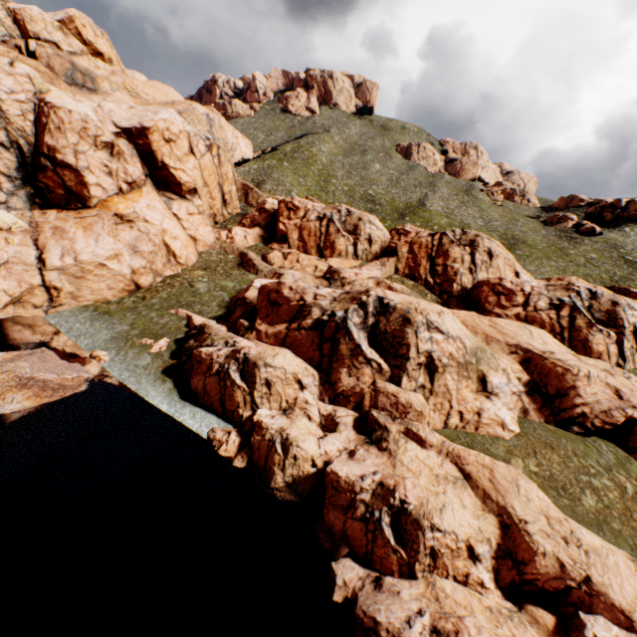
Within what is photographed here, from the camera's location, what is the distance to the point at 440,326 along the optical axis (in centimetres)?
2216

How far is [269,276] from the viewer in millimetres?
37219

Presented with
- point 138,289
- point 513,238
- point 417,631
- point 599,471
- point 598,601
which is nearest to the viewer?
point 417,631

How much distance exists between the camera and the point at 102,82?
40.3 m

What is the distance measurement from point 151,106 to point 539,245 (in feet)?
224

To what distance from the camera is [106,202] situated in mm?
34406

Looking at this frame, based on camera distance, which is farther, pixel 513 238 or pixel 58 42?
pixel 513 238

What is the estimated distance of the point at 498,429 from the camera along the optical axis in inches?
847

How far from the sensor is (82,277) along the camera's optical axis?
94.7ft

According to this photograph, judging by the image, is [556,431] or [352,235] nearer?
[556,431]

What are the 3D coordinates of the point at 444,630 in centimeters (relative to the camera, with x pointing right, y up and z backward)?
(442, -1096, -1119)

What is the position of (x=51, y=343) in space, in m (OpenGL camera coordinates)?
(-20.07, -1.91, -23.92)

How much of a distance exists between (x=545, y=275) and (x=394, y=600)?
51.8 metres

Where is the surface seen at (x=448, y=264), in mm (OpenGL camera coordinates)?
(16657, 6956, -40844)

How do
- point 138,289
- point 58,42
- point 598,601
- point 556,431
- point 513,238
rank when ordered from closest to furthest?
point 598,601 → point 556,431 → point 138,289 → point 58,42 → point 513,238

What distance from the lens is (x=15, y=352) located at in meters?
21.8

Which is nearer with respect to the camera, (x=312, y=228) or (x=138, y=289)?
(x=138, y=289)

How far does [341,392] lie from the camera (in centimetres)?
2078

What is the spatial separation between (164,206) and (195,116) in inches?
581

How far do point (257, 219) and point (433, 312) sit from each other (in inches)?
1391

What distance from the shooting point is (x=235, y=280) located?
36125mm

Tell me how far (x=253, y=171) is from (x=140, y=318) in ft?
160

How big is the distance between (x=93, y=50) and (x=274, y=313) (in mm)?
57689
